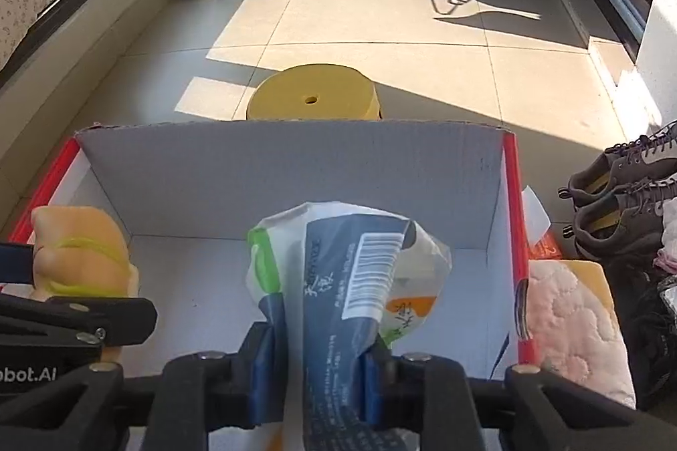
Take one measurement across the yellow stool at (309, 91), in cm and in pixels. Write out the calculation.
Real span ≈ 19.8 cm
Endpoints: (255, 92), (375, 91)
Apparent span = √((375 - 255)² + (92 - 91)²) = 120 px
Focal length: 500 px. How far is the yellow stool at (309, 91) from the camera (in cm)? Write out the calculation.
Distance = focal length · real span / apparent span = 500 · 19.8 / 120 = 82.5 cm
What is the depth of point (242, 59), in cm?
128.2
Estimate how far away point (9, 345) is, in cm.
9.9
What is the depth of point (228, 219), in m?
0.348
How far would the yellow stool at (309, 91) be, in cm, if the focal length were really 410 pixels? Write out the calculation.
Distance = focal length · real span / apparent span = 410 · 19.8 / 120 = 67.7 cm
